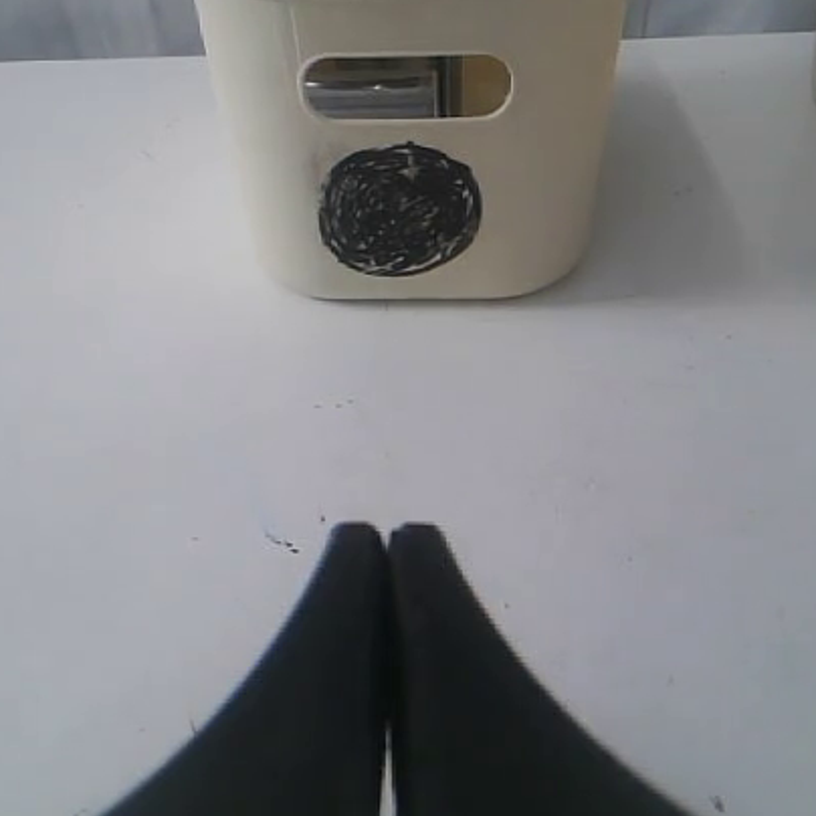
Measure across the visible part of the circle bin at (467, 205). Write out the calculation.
Real span ≈ 15.7 cm
Opposite edges: (217, 94), (610, 94)
Span in the image = 610 − 217 = 393 px
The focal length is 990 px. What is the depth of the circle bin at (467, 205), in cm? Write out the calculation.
Distance = focal length × real span / span in the image = 990 × 15.7 / 393 = 39.5 cm
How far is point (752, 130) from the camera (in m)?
0.570
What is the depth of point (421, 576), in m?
0.101
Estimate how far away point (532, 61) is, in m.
0.363
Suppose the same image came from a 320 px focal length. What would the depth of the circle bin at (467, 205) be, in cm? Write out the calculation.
Distance = focal length × real span / span in the image = 320 × 15.7 / 393 = 12.8 cm
